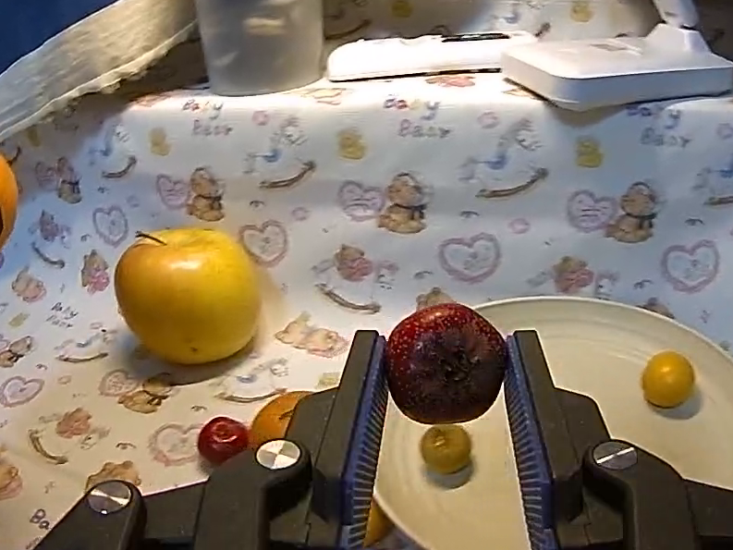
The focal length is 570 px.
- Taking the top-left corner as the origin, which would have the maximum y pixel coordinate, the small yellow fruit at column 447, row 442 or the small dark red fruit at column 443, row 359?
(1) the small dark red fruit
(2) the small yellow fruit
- 2
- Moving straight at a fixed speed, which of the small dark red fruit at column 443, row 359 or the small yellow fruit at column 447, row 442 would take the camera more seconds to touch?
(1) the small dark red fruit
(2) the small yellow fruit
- 2
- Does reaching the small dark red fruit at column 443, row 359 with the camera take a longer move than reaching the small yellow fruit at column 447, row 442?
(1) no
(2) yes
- 1
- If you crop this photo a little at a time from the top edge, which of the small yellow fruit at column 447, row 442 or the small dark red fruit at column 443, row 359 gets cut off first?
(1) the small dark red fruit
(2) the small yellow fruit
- 1
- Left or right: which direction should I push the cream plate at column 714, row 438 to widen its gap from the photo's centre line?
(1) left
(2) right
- 2
